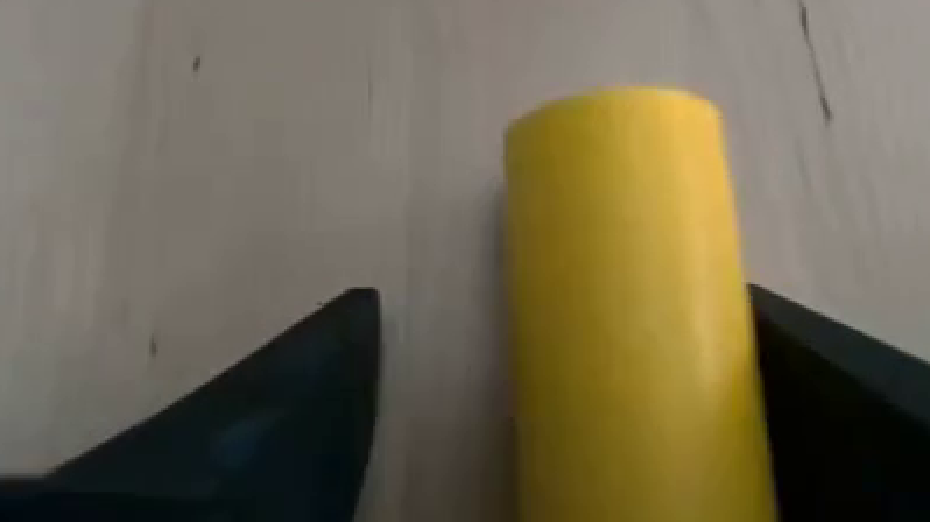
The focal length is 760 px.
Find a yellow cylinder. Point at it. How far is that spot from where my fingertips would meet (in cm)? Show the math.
Where the fingertips would meet: at (541, 325), depth ≈ 10.9 cm
Yellow cylinder: at (644, 467), depth ≈ 7.3 cm
Ahead = object depth - fingertip depth = 7.3 - 10.9 = -3.6 cm
Right of the fingertips ≈ 0.7 cm
Down from the fingertips ≈ 0.8 cm
Straight-line distance = √(ahead² + right² + down²) = √((-3.6)² + 0.7² + 0.8²) = 3.8 cm
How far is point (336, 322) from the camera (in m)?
0.09
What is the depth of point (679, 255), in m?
0.08
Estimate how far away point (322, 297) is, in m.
0.11
